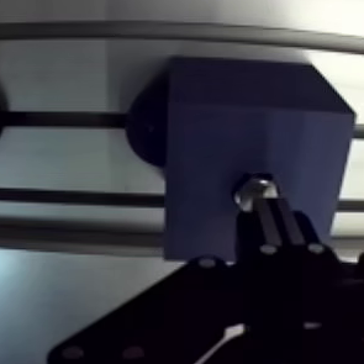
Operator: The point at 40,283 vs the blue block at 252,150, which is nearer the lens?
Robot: The blue block at 252,150
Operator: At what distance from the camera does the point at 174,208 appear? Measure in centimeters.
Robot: About 19.5 cm
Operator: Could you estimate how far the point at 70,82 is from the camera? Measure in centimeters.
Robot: About 24.1 cm
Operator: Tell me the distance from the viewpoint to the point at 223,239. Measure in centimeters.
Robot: About 20.4 cm
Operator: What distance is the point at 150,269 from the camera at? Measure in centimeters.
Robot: About 28.9 cm
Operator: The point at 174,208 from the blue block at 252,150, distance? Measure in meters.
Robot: About 0.040 m
